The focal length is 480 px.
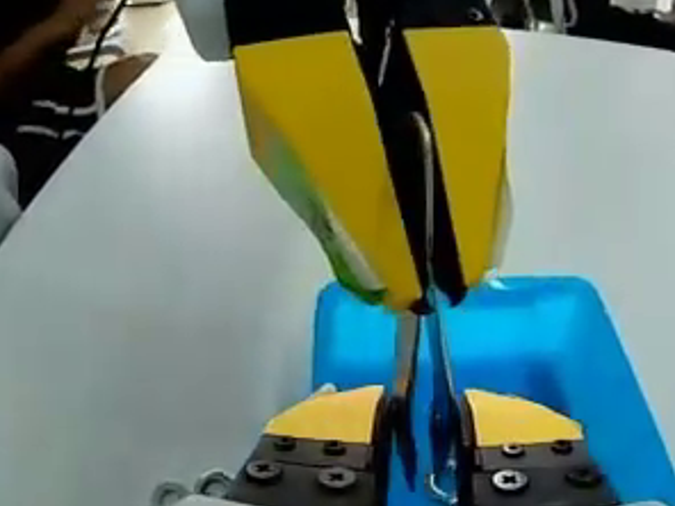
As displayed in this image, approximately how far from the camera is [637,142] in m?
0.393

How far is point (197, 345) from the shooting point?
24.3cm

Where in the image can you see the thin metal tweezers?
(407, 368)

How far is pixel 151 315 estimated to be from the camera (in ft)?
0.839

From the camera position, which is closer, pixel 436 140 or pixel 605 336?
pixel 436 140

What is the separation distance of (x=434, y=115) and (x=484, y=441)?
2.49 inches

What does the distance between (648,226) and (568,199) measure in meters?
0.066

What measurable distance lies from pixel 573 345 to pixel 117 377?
8.75 inches

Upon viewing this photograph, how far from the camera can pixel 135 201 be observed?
331 millimetres

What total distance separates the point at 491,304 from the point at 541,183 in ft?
0.599

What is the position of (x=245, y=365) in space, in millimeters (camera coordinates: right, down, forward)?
(-47, 56, 233)

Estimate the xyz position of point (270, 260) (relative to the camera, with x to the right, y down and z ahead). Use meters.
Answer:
(-0.040, 0.005, 0.288)

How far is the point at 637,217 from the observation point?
1.013ft

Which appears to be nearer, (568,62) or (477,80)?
(477,80)

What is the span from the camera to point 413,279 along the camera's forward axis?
0.073m

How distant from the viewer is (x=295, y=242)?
0.300 metres

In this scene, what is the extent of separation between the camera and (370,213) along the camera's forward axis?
74mm

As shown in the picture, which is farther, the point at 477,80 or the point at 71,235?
the point at 71,235
